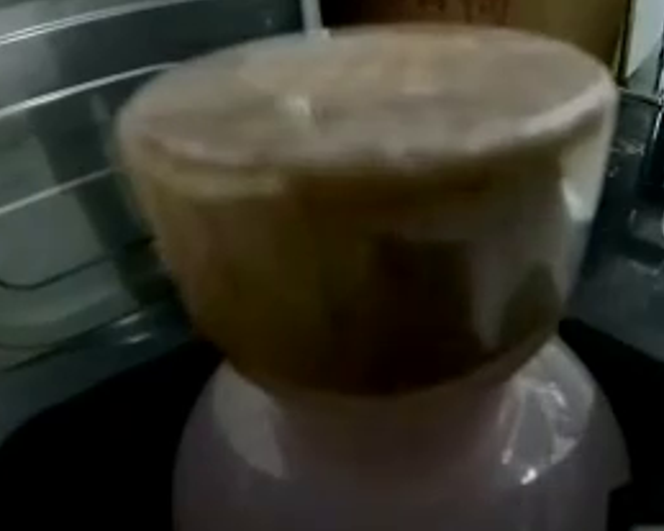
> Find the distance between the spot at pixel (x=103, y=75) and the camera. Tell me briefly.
Looks like 28.8 centimeters.
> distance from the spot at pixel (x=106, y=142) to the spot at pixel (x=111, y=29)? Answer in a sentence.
That's roughly 10.0 centimeters.
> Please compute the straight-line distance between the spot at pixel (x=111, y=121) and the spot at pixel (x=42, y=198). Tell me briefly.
~9.5 centimeters
